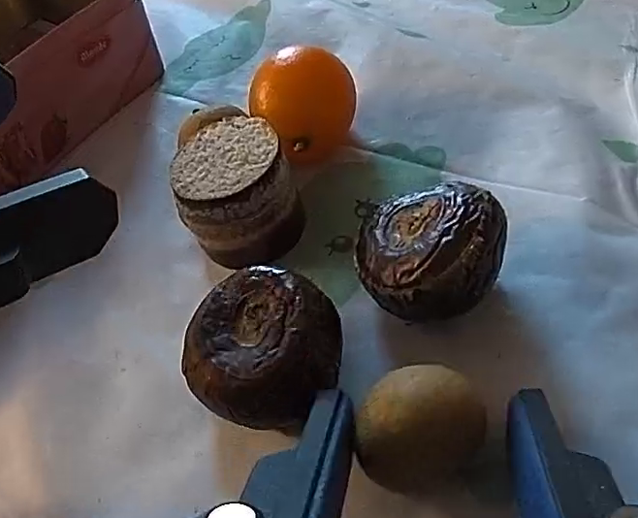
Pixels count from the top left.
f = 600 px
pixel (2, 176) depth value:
208 mm.
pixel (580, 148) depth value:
170 mm.
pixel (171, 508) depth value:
126 mm.
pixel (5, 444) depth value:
144 mm.
